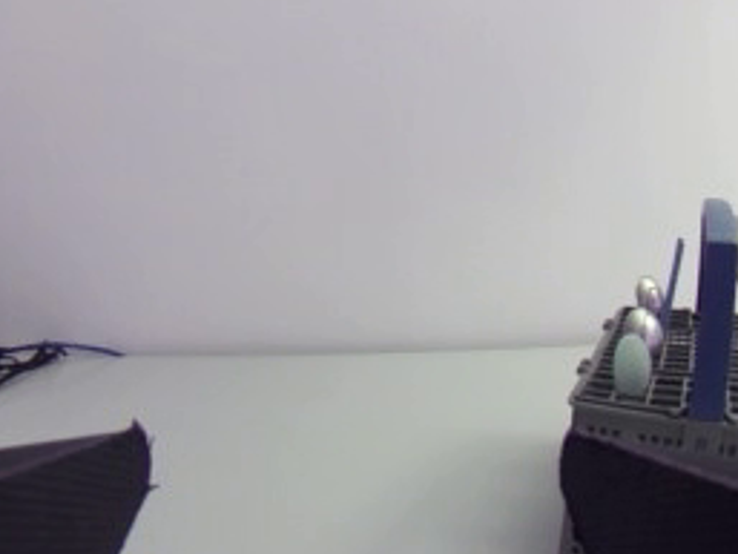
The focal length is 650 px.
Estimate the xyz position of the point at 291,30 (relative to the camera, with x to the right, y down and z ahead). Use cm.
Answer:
(-9.2, -29.8, 74.3)

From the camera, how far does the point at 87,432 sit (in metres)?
0.575

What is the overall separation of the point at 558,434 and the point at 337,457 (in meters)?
0.197

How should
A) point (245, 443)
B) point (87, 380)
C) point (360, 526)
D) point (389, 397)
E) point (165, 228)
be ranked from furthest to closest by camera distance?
point (165, 228) > point (87, 380) > point (389, 397) > point (245, 443) > point (360, 526)

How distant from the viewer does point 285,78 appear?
75.4cm

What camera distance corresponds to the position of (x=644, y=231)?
0.791 m

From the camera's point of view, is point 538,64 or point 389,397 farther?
point 538,64

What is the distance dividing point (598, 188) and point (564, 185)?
0.153ft

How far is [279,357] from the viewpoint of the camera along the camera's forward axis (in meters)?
0.794

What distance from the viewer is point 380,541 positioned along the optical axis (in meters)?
0.406

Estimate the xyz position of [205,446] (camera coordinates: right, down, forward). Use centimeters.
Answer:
(-14.4, 15.0, 54.9)

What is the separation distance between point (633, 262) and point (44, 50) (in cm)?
81.7

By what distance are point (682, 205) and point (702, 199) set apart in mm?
32

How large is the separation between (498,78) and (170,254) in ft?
1.510

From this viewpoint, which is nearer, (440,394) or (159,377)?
(440,394)

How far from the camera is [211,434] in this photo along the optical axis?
57.4cm

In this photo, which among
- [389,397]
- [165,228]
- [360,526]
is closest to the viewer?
[360,526]

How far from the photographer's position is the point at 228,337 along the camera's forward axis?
0.815 m

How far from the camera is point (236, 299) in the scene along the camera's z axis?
80.5 centimetres

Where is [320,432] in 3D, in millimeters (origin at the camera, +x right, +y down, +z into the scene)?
(-44, 141, 579)

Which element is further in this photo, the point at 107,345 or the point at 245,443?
the point at 107,345

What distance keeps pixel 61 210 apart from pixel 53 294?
11.5cm

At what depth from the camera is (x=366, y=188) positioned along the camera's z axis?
0.781m
